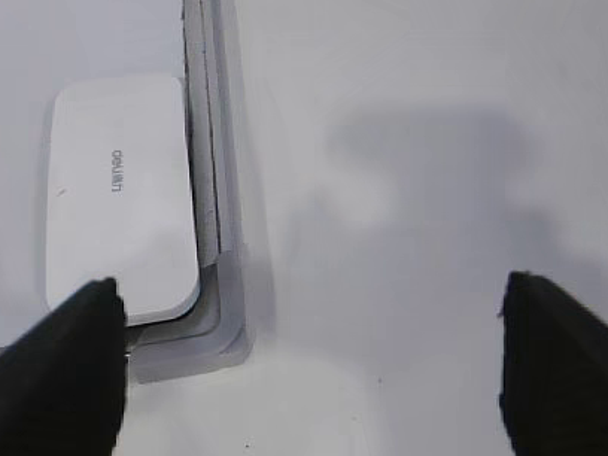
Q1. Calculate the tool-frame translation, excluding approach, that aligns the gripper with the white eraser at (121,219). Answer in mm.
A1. Shift 78 millimeters to the left and 76 millimeters down.

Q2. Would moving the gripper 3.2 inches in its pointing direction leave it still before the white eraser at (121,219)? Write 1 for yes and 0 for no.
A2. 1

